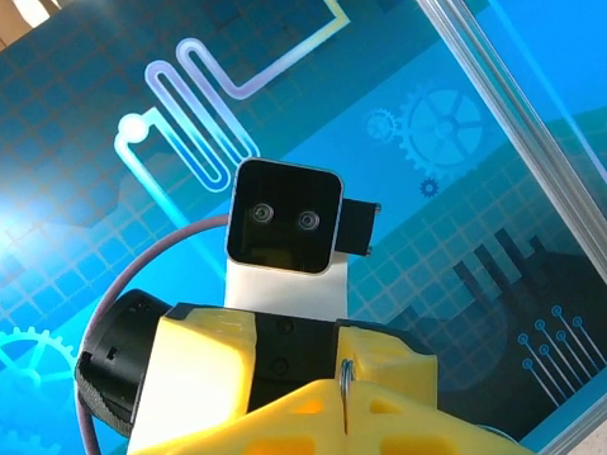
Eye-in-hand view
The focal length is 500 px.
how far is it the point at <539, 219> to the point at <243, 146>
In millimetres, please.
481 millimetres.
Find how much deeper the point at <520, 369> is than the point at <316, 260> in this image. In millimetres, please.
588 millimetres.
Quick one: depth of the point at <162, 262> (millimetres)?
730 millimetres.
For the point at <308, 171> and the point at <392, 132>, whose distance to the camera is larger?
The point at <392, 132>.
